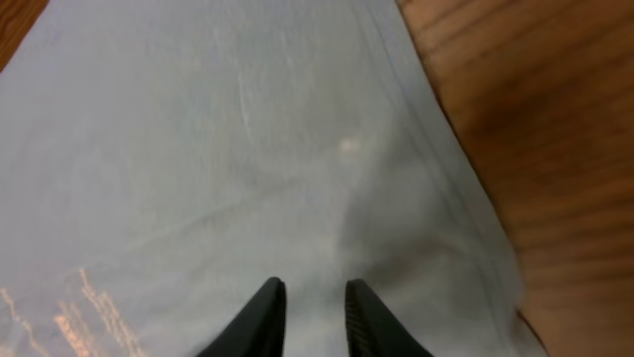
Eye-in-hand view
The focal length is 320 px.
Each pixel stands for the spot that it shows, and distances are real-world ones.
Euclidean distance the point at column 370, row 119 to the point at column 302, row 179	4.2 cm
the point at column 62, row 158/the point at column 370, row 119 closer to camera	the point at column 370, row 119
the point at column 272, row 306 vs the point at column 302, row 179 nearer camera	the point at column 272, row 306
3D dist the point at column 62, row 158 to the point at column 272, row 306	20.7 cm
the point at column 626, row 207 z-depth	10.7 cm
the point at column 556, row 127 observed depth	10.8 cm
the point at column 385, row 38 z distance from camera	12.0 cm
